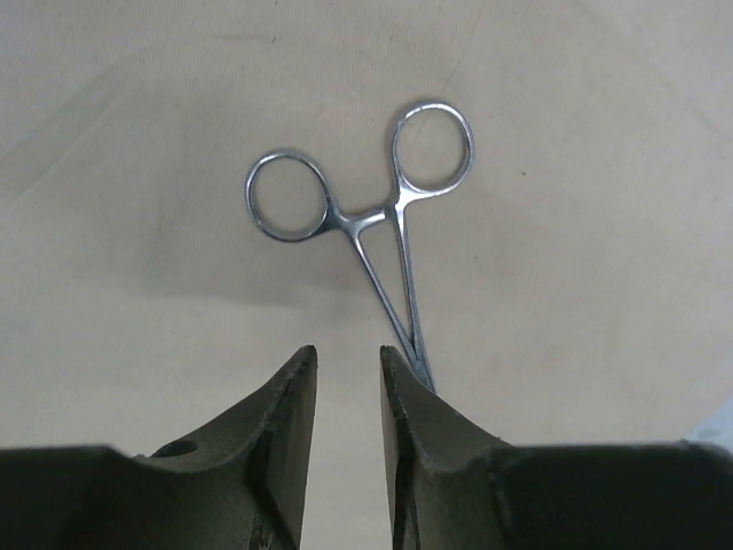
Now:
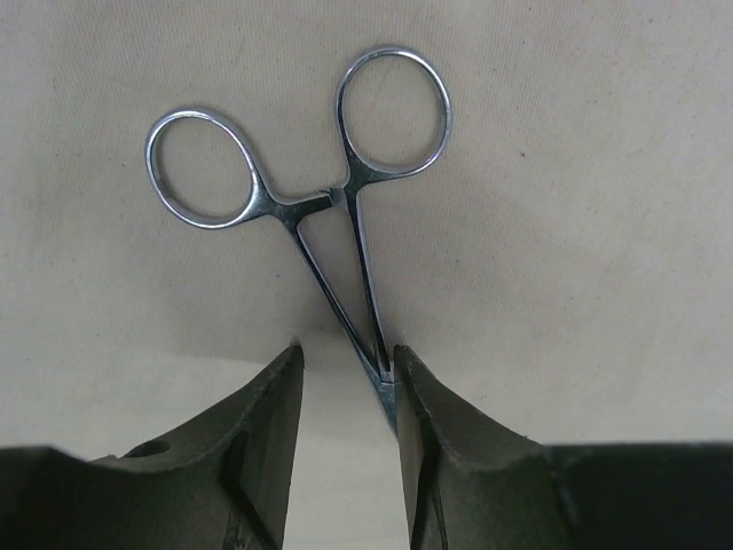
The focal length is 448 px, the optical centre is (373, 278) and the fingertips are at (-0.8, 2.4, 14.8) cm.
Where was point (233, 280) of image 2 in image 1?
[302, 282]
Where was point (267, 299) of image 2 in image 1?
[328, 296]
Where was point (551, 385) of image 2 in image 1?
[548, 354]
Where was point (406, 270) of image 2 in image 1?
[436, 267]
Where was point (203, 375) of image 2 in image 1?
[270, 363]
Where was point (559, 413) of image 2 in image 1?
[555, 377]
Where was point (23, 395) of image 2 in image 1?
[119, 391]
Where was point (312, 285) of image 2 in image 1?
[364, 283]
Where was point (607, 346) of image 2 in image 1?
[591, 319]
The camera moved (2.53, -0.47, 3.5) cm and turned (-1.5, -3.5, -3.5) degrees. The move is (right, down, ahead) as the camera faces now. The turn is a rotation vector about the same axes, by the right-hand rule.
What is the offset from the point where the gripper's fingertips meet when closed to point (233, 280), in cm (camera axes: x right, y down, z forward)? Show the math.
Same point in image 1: (302, 282)
Lens distortion: small
Corrected for the turn = (302, 282) rotated by (1.5, 3.5, 3.5) degrees = (330, 267)
Shift in x = 330 - 233 = 97 px
Pixels from centre = 330 - 373 = -43 px
Depth = (focal length × move right - pixels from centre × move ahead) / shift = (448 × 2.53 - (-43) × 3.5) / 97 = (1133.44 - (-150.5)) / 97 = 1283.94 / 97 = 13.2 cm
Right of the camera = (x - centre x) × depth / focal length = (233 - 373) × 13.2 / 448 = -4.1 cm
Down from the camera = (y - centre y) × depth / focal length = (280 - 278) × 13.2 / 448 = 0.1 cm
Offset = (right, down, depth) - fingertips = (-4.1, 0.1, 13.2) - (-0.8, 2.4, 14.8) = (-3.3, -2.3, -1.6) cm
Between the fingers? no
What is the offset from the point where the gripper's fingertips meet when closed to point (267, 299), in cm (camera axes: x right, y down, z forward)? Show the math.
Same point in image 1: (328, 296)
Lens distortion: small
Corrected for the turn = (328, 296) rotated by (1.5, 3.5, 3.5) degrees = (355, 282)
Shift in x = 355 - 267 = 88 px
Pixels from centre = 355 - 373 = -18 px
Depth = (focal length × move right - pixels from centre × move ahead) / shift = (448 × 2.53 - (-18) × 3.5) / 88 = (1133.44 - (-63)) / 88 = 1196.44 / 88 = 13.6 cm
Right of the camera = (x - centre x) × depth / focal length = (267 - 373) × 13.6 / 448 = -3.2 cm
Down from the camera = (y - centre y) × depth / focal length = (299 - 278) × 13.6 / 448 = 0.6 cm
Offset = (right, down, depth) - fingertips = (-3.2, 0.6, 13.6) - (-0.8, 2.4, 14.8) = (-2.4, -1.8, -1.2) cm
Between the fingers? no
